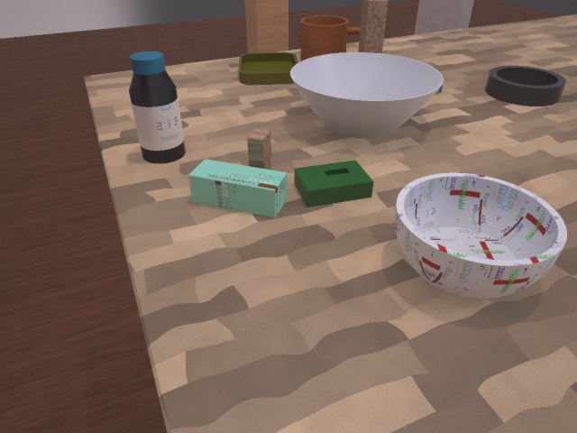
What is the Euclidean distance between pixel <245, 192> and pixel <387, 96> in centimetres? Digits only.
28
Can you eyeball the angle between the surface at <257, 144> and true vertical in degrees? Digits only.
1
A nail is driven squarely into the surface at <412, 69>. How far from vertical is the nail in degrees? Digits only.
61
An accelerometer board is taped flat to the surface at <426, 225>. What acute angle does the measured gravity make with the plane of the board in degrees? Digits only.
35
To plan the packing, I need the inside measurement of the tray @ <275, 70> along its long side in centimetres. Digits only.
10
